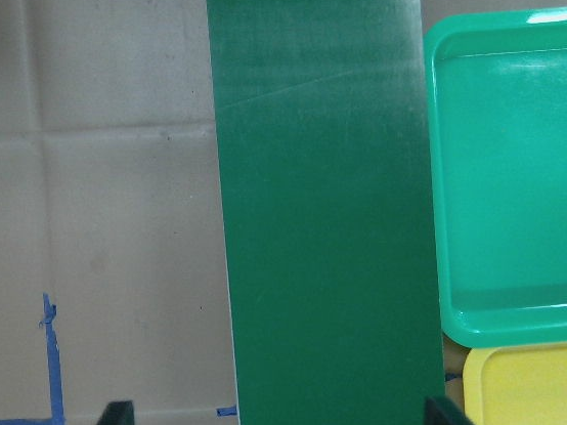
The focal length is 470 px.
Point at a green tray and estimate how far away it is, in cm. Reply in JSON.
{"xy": [495, 65], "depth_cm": 39.8}
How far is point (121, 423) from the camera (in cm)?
13.0
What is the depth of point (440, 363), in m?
0.336
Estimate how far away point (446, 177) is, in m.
0.400
